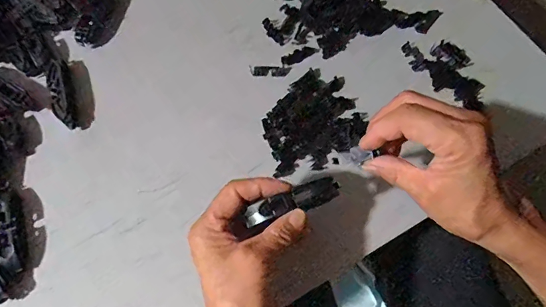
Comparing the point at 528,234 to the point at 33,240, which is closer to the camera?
the point at 528,234

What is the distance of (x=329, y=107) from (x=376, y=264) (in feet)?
0.727

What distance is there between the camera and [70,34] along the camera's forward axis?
1.450 feet

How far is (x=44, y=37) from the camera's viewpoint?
0.437 metres

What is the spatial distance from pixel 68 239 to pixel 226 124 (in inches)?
7.08

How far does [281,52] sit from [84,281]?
0.292m

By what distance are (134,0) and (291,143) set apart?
253 millimetres

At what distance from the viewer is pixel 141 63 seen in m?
0.444

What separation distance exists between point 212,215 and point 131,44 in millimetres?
249

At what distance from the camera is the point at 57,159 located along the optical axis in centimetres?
39.8

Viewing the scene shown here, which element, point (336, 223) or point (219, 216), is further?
point (336, 223)

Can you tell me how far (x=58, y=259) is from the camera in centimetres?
36.1

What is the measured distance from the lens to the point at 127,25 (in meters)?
0.457

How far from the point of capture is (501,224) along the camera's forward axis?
0.277 m

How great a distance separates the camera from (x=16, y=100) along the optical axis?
1.340 feet

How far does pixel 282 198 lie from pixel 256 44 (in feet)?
0.673

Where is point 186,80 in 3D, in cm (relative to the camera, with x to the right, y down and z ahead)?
(-9.2, -7.7, 43.8)

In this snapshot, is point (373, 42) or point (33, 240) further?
point (373, 42)

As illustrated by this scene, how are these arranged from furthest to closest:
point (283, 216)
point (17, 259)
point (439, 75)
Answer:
point (439, 75)
point (17, 259)
point (283, 216)

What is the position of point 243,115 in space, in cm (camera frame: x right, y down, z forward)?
(-3.0, -3.8, 41.6)

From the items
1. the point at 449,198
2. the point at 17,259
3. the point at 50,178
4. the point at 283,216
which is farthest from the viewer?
the point at 50,178

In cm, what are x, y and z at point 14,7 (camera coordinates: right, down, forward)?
(-27.7, -15.7, 44.2)

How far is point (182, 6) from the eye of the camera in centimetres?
47.4
